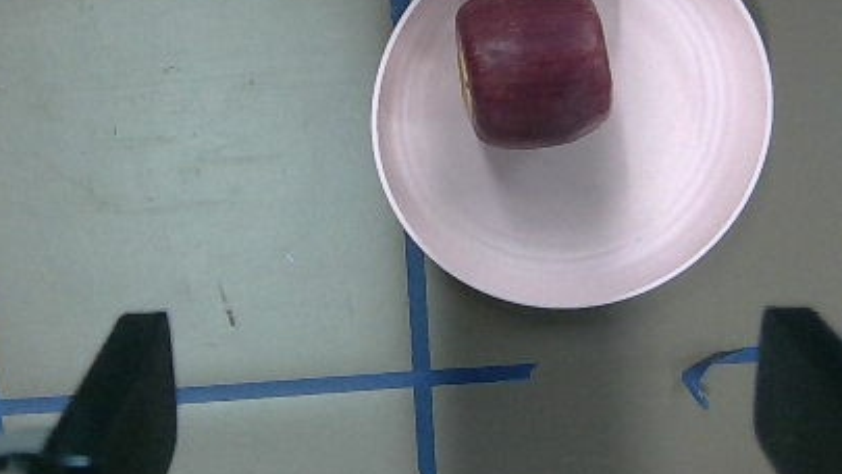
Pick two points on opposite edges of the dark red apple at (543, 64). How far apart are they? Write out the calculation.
Real span ≈ 6.3 cm
Edge pixels: (462, 76), (607, 55)
Span in the image = √((607 − 462)² + (76 − 55)²) = 147 px
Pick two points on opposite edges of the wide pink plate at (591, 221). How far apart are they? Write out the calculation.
Real span ≈ 19.5 cm
Edge pixels: (373, 113), (770, 113)
Span in the image = 770 − 373 = 397 px
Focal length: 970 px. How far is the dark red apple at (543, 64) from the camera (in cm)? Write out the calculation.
Depth = focal length × real span / span in the image = 970 × 6.3 / 147 = 41.6 cm
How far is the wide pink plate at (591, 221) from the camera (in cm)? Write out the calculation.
Depth = focal length × real span / span in the image = 970 × 19.5 / 397 = 47.6 cm
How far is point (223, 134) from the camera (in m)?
0.502
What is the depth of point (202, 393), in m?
0.536
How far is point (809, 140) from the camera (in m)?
0.509
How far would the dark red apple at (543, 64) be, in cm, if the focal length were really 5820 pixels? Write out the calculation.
Depth = focal length × real span / span in the image = 5820 × 6.3 / 147 = 249.4 cm
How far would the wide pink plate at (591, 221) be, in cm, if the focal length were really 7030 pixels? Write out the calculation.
Depth = focal length × real span / span in the image = 7030 × 19.5 / 397 = 345.3 cm
